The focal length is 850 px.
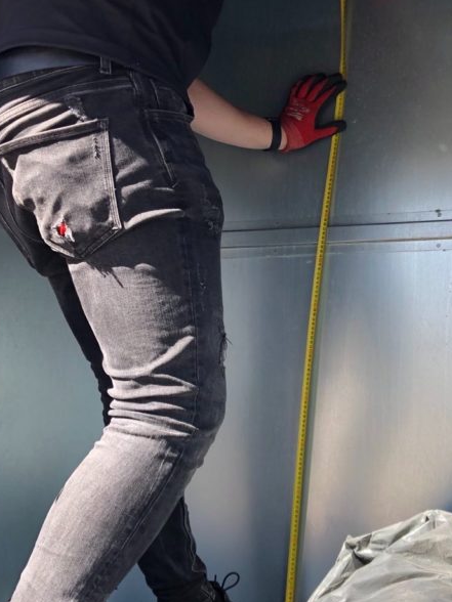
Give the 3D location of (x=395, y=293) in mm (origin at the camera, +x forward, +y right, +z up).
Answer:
(1801, 361, 16)

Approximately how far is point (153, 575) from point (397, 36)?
1250 mm

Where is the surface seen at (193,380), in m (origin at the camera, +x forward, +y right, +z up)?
(1.03, -0.04, -0.10)

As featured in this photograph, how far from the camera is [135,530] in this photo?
1008 mm

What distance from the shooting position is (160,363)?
102cm

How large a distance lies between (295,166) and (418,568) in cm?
106

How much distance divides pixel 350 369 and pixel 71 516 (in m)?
0.95

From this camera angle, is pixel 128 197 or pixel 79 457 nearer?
pixel 128 197

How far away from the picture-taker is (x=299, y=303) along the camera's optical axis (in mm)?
1887

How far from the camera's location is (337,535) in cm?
178

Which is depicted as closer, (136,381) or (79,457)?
(136,381)

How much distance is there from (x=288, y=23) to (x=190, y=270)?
3.80 ft

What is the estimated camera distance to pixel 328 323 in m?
1.86

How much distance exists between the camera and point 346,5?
76.6 inches

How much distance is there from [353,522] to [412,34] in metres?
1.07

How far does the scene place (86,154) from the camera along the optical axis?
1.02 meters

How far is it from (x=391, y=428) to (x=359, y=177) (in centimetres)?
56

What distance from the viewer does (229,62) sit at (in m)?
2.05

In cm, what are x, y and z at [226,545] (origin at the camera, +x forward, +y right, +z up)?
(187, 0, -54)

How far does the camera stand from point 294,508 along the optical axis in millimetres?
1802

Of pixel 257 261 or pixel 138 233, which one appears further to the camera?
pixel 257 261
